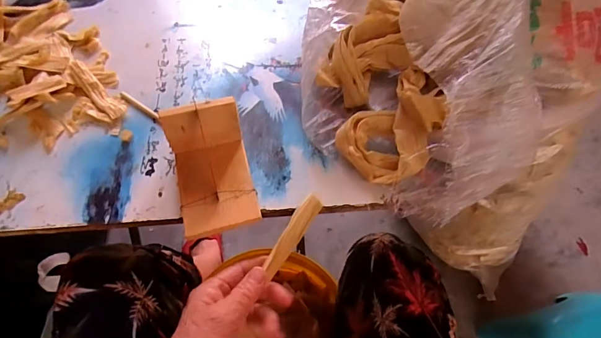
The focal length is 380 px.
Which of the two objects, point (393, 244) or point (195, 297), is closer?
point (195, 297)

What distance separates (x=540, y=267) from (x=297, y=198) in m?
0.695

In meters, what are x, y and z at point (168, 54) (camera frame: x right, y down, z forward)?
(-0.173, -0.151, 0.498)

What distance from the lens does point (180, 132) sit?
1.247ft

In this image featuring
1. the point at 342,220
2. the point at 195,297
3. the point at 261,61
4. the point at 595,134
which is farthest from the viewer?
the point at 595,134

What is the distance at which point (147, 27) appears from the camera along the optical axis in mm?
525

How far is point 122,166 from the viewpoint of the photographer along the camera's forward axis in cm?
40.4

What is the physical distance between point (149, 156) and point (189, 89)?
103 millimetres

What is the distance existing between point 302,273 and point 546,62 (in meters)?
0.454

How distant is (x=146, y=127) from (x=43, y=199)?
0.406ft

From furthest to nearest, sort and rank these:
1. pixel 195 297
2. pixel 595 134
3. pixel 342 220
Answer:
pixel 595 134 > pixel 342 220 > pixel 195 297

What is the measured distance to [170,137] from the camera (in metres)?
0.381

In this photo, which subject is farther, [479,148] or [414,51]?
[414,51]

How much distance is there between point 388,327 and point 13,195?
42.6 centimetres

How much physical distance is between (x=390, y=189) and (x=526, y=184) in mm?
272

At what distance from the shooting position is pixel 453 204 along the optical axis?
36.5 cm

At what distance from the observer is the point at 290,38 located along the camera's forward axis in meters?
0.517

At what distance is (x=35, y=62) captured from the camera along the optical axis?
452 millimetres

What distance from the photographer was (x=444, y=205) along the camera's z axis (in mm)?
369

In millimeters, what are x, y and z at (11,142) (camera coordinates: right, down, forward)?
(-315, -29, 414)

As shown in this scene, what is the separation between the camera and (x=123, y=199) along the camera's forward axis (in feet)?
1.264

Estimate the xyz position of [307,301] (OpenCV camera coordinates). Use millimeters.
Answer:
(11, 205, 584)
